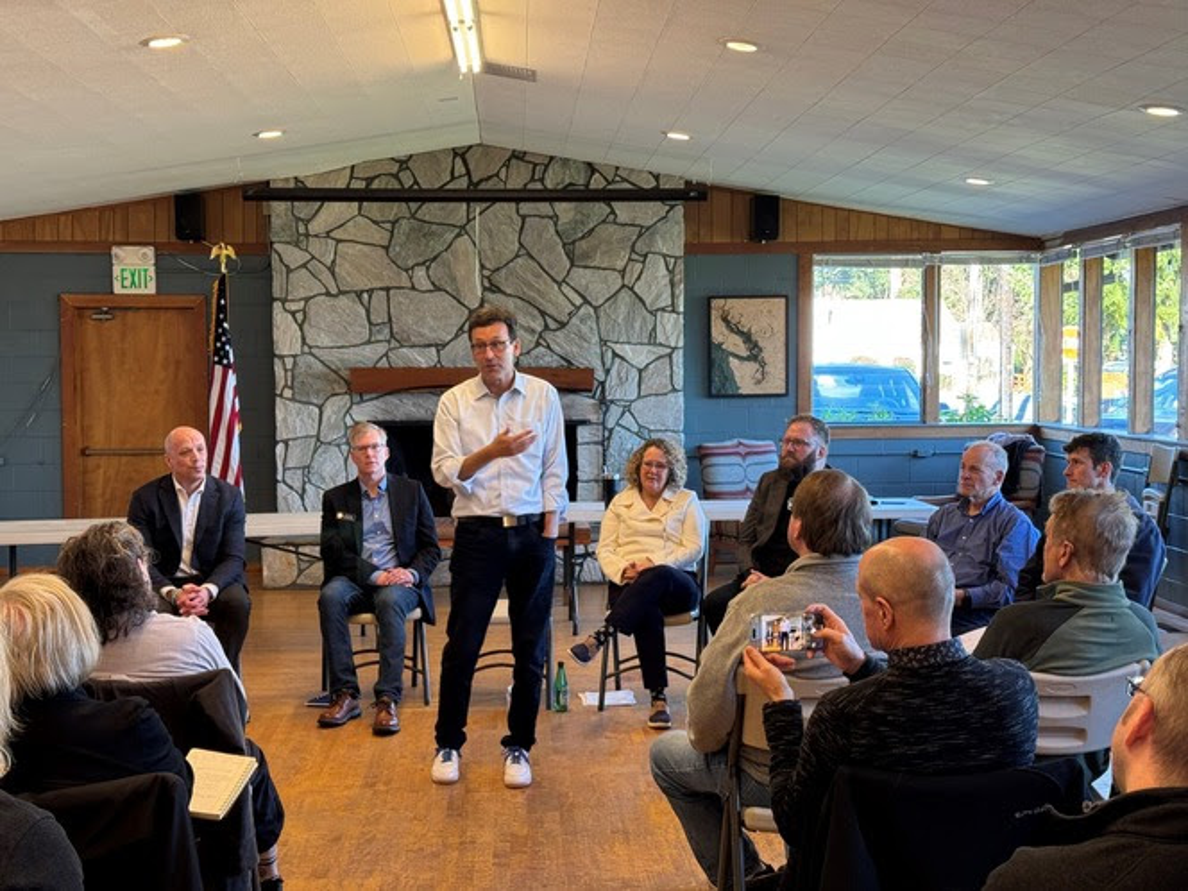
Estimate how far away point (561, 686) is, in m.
5.68
